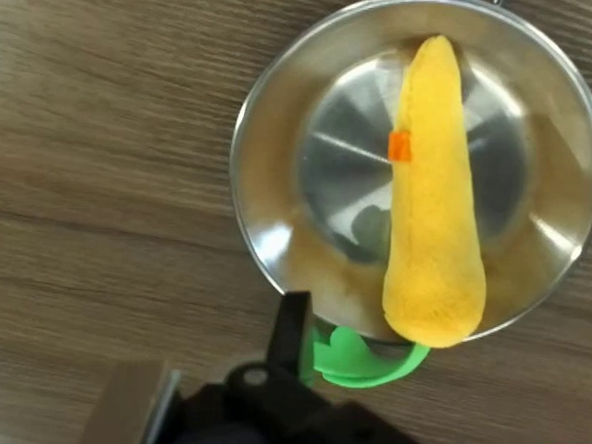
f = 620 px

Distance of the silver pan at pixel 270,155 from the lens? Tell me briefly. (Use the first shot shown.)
Somewhere near 24.8 centimetres.

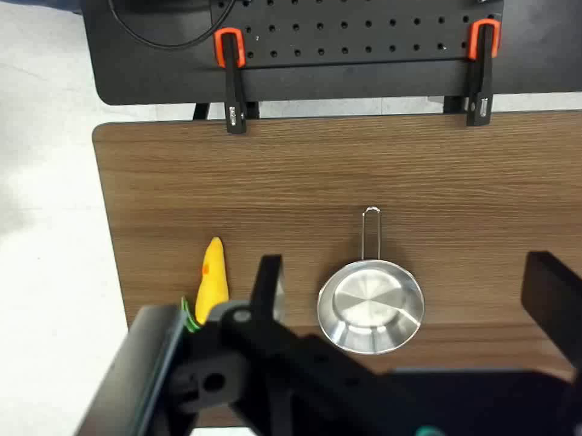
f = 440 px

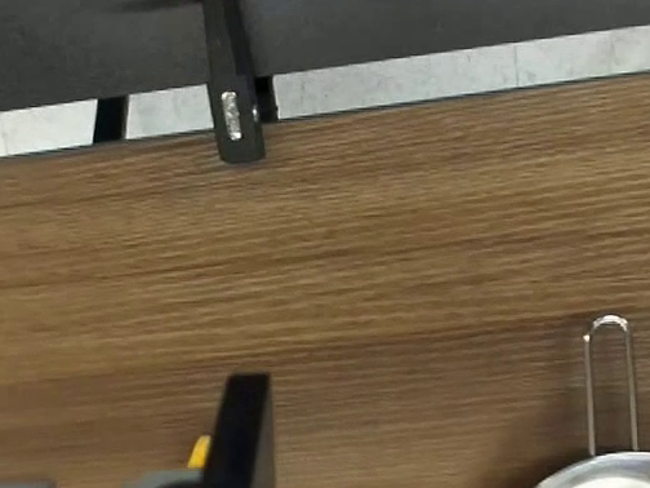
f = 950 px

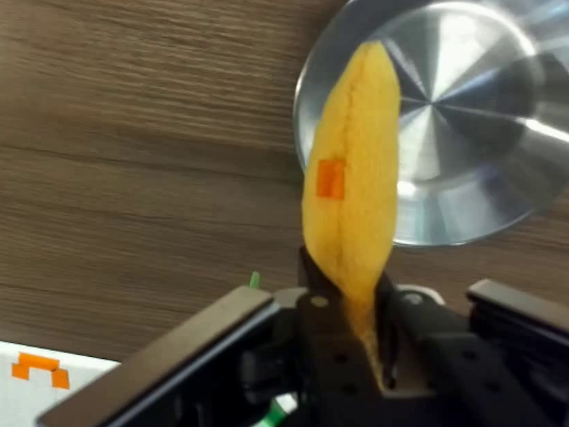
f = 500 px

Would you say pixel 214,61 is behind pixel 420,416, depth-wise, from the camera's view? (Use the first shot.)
No

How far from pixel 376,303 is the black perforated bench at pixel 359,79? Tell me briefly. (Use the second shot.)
About 28.6 centimetres, straight-line.

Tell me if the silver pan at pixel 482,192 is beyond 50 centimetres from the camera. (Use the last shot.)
No

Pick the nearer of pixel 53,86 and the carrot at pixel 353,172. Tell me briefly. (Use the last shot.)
Should be the carrot at pixel 353,172.

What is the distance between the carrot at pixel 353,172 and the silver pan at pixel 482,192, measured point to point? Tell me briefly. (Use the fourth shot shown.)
Around 16.0 centimetres, point to point.

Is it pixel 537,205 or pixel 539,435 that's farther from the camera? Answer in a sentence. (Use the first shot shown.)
Pixel 539,435 is the farther one.

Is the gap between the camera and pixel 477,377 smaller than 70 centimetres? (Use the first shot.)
Yes

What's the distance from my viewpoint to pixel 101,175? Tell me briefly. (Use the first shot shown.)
Approximately 27.8 centimetres.

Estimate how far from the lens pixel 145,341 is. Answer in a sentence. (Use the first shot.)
The camera is 31.2 centimetres from pixel 145,341.

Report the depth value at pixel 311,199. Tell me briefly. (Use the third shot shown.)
Maybe 42.8 centimetres.

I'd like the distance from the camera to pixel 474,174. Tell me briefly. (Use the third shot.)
Roughly 42.3 centimetres from the viewpoint.

